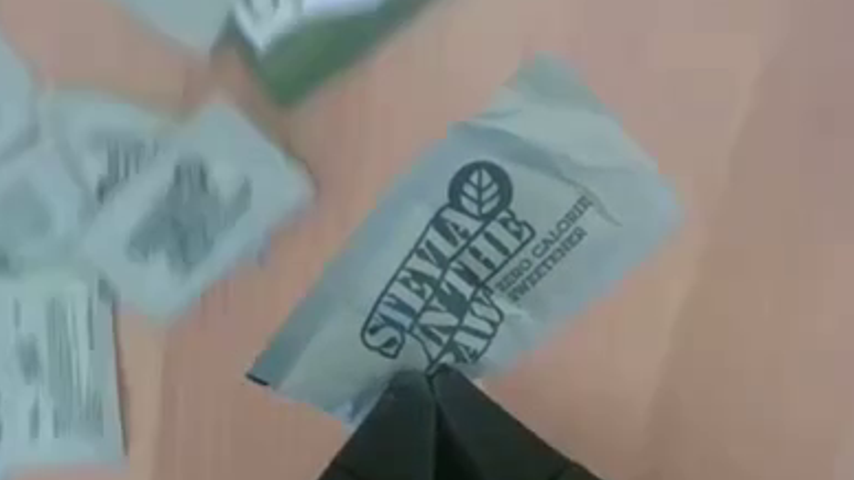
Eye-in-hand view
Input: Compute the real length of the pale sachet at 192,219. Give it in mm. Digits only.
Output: 60
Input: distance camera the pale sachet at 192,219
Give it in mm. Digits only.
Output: 193
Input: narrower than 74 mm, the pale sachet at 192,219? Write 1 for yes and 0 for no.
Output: 1
